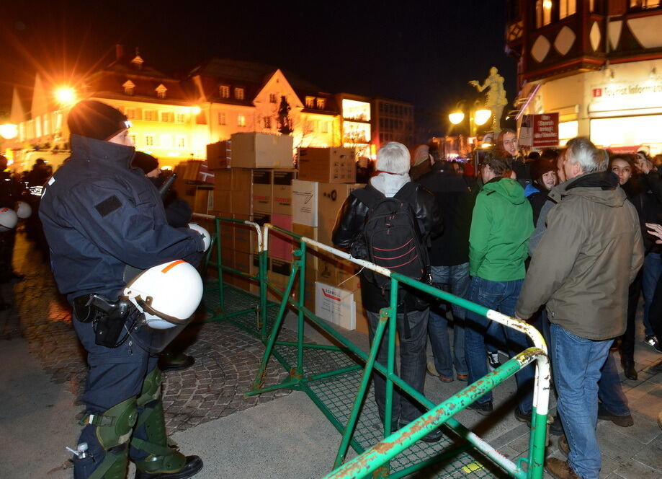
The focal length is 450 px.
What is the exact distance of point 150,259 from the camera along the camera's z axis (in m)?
2.40

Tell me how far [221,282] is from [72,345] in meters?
1.92

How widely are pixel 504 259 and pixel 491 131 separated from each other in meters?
14.1

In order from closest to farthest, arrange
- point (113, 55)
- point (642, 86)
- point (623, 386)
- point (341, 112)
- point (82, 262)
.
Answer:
1. point (82, 262)
2. point (623, 386)
3. point (642, 86)
4. point (113, 55)
5. point (341, 112)

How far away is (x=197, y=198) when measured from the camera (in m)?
9.28

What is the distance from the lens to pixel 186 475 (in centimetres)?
307

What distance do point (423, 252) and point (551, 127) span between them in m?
10.3

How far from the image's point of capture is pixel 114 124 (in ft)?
8.23

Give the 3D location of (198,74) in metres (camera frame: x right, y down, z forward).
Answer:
(-14.53, -18.04, 49.41)

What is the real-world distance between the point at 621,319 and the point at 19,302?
27.3 ft

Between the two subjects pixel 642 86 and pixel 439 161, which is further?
pixel 642 86

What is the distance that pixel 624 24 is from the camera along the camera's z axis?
13281 mm

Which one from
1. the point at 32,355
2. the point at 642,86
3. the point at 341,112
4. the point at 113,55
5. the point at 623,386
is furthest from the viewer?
the point at 341,112

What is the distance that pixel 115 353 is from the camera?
2477 mm

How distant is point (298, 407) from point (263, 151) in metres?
4.42

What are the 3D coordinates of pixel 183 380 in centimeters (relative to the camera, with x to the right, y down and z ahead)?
(-148, 141, 452)

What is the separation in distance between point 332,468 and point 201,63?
56868 millimetres

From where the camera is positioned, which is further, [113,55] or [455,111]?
[113,55]

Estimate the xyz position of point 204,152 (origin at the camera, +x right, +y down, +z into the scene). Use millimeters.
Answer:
(-13341, -9134, 47438)

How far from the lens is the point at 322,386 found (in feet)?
14.4

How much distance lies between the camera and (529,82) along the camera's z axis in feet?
53.0

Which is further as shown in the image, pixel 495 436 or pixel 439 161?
pixel 439 161

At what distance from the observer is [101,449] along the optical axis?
2.49 m
